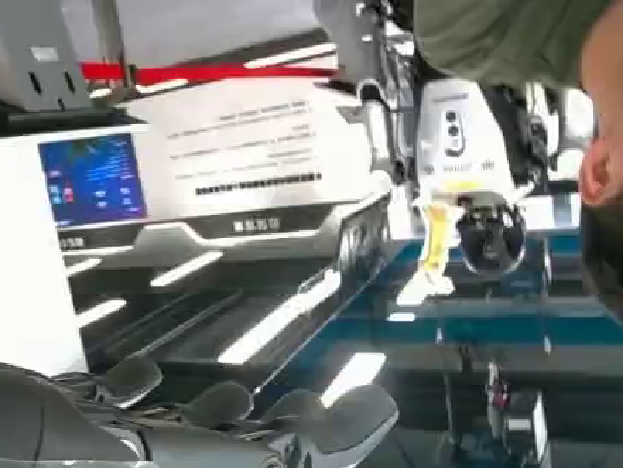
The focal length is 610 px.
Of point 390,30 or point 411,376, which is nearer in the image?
point 390,30

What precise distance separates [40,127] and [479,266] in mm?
1352

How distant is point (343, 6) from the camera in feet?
9.971

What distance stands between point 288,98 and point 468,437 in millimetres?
4482

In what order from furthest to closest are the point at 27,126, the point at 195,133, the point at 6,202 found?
the point at 195,133 → the point at 6,202 → the point at 27,126

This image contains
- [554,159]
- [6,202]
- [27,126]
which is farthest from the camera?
[6,202]

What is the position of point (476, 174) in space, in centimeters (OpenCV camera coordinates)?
(44.3, -16.1, 174.5)

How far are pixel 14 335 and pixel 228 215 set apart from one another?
10.701 feet

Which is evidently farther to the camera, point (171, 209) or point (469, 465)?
point (171, 209)

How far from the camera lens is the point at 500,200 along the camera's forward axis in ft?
5.844

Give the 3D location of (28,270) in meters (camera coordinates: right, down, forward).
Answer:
(-1.611, 0.208, 3.304)

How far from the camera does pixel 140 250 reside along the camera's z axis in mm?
6120

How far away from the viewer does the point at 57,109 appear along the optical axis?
1.212 m

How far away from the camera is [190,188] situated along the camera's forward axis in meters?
6.384

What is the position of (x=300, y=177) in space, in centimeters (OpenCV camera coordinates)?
(-13.3, -55.4, 608.7)

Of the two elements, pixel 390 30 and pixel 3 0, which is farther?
pixel 390 30

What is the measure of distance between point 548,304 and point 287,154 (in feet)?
9.912

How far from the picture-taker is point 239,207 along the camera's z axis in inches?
247.42

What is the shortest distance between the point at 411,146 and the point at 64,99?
1040 millimetres

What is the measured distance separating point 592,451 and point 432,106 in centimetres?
189.2

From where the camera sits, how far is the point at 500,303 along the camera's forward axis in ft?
12.975

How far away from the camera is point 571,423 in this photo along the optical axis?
300.4 centimetres

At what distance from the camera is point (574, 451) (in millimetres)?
2835
